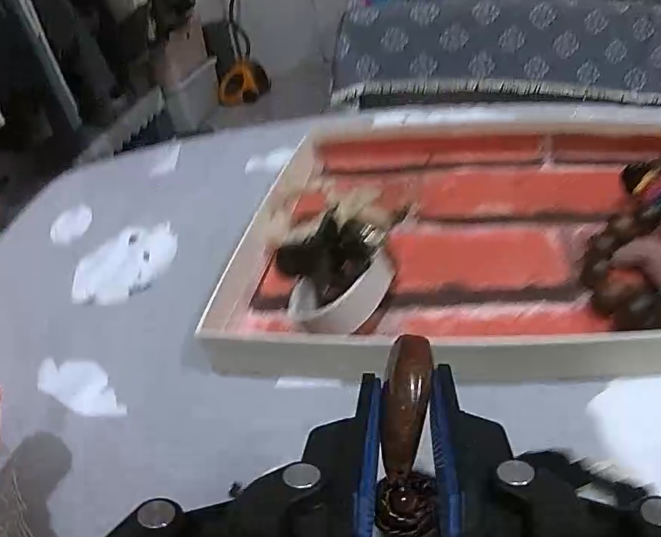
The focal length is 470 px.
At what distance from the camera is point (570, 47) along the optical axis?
1204 mm

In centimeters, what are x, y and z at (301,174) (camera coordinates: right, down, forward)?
(-2.5, -7.9, 39.3)

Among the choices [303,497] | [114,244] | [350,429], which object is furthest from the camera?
[114,244]

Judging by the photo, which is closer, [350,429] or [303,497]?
[303,497]

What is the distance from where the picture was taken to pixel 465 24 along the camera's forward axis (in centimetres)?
123.2

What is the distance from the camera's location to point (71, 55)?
149.0 cm

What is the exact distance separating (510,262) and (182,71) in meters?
2.824

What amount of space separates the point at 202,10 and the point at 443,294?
142.45 inches

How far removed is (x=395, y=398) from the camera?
4.32 inches

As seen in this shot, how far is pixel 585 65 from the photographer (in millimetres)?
1226

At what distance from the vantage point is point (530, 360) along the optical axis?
0.652ft

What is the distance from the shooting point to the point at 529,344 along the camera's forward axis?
191 mm

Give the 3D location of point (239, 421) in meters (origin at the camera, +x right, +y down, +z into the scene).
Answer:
(-0.049, 0.079, 0.234)

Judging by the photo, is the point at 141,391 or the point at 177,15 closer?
the point at 141,391

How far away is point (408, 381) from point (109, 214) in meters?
0.425

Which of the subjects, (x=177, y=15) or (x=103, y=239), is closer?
(x=103, y=239)

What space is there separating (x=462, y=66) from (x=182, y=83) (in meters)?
1.899

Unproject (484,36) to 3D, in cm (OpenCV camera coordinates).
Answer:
(44.4, -70.6, 124.3)

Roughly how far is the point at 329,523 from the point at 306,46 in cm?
357.6

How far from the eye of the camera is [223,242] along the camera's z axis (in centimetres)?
36.3

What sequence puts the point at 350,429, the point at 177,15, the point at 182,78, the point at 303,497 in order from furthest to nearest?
1. the point at 182,78
2. the point at 177,15
3. the point at 350,429
4. the point at 303,497

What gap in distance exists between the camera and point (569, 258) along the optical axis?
269mm

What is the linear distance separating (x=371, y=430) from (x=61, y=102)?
5.972 feet
